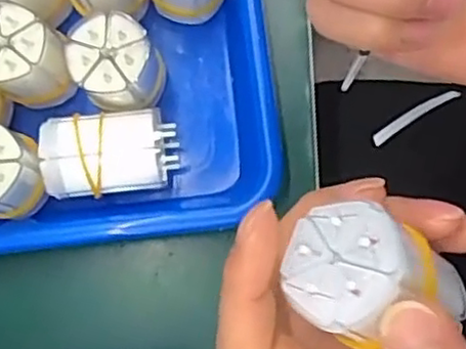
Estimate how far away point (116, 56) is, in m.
0.325
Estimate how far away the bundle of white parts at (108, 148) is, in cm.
34.7
